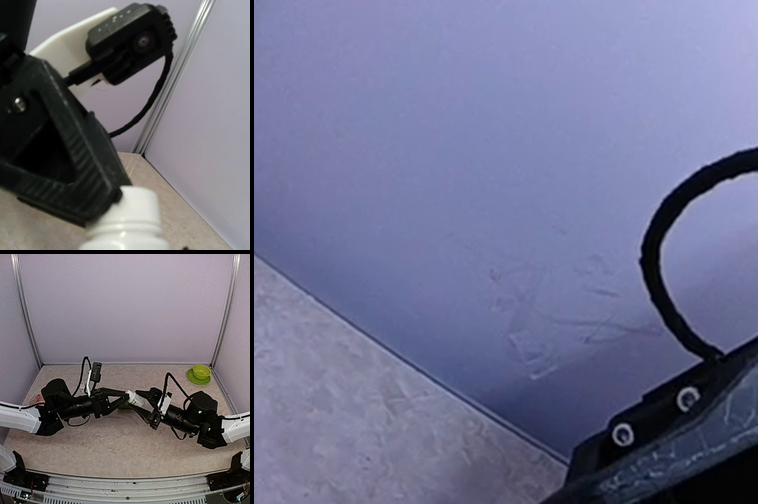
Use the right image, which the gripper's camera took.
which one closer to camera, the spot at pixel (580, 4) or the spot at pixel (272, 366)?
The spot at pixel (272, 366) is nearer the lens.
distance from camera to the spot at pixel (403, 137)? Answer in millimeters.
747 mm from the camera.
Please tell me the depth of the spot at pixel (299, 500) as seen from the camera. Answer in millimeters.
It's 452 mm away.
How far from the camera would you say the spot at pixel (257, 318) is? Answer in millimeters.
625 mm.
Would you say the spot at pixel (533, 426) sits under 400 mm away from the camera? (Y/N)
N.
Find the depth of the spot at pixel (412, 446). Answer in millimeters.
The spot at pixel (412, 446) sits about 572 mm away.
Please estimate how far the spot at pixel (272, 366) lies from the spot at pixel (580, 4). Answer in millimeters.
The distance is about 453 mm.
